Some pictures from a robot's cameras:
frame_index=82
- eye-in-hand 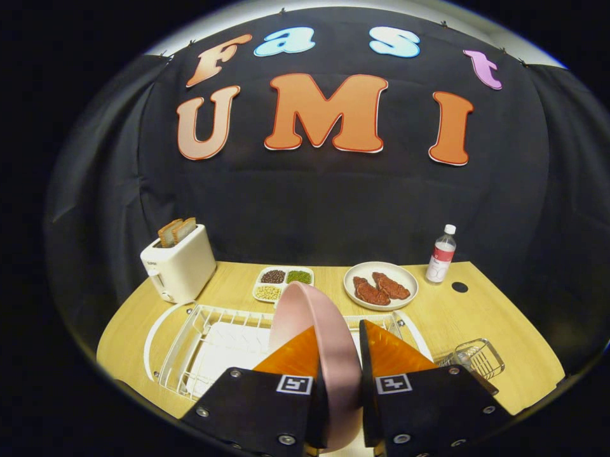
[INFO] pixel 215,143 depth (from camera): 58.0 cm
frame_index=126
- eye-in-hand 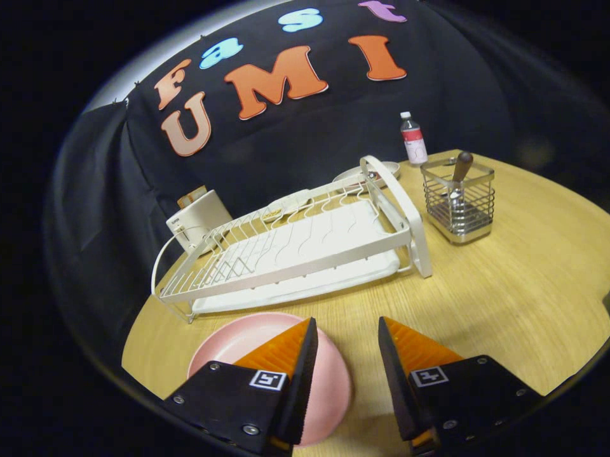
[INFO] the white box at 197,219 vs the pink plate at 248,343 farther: the white box
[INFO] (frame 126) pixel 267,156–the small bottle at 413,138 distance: 50.4 cm
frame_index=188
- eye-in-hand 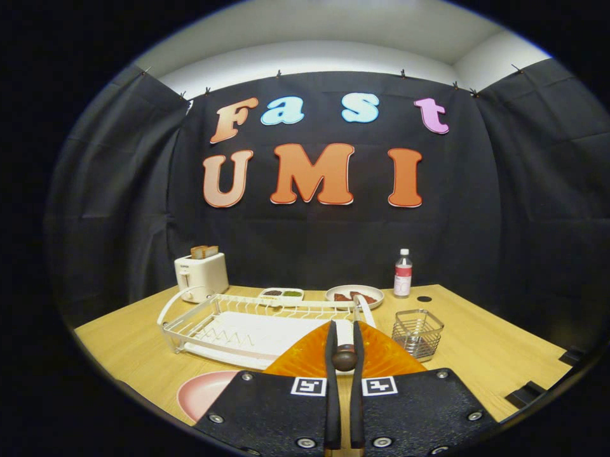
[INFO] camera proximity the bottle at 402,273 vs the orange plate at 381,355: the orange plate
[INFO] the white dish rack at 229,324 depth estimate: 43.4 cm
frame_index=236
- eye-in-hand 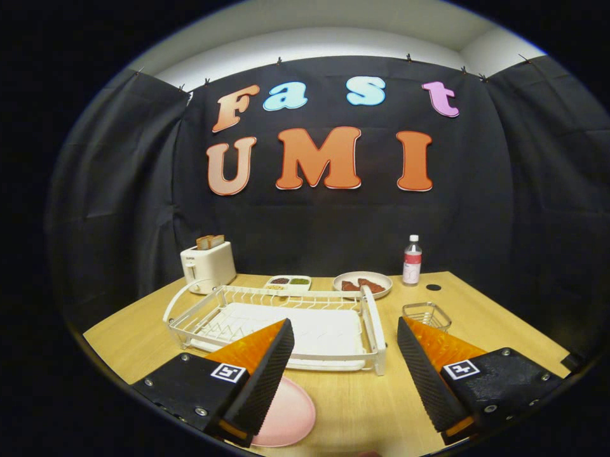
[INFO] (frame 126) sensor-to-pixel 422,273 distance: 18.9 cm
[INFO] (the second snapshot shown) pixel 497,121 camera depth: 43.2 cm
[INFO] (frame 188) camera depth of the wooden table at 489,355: 19.8 cm
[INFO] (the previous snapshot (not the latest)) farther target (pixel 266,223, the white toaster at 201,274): pixel 266,223
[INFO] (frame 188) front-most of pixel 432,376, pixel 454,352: pixel 432,376
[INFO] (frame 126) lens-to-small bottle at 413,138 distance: 46.0 cm
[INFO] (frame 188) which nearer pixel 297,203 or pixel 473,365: pixel 473,365
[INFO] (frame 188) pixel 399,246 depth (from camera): 78.1 cm
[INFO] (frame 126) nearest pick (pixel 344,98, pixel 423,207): pixel 423,207
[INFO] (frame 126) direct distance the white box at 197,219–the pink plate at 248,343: 42.7 cm
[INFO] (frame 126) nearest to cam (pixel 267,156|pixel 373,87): pixel 373,87
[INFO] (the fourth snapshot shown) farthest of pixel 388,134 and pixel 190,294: pixel 388,134
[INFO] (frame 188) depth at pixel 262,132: 87.6 cm
